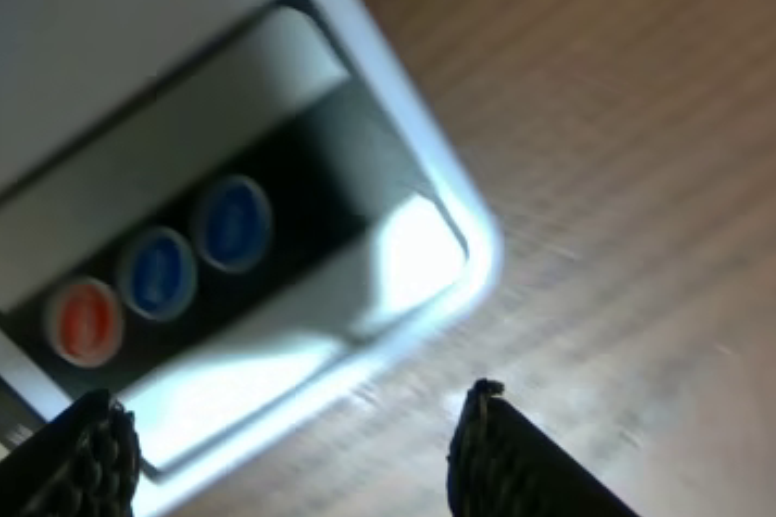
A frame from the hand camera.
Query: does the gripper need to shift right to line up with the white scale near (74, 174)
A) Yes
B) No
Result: B) No
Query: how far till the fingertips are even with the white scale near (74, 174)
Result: 2.1 centimetres.
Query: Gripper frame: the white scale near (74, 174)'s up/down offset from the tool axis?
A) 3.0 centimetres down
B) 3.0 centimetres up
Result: B) 3.0 centimetres up
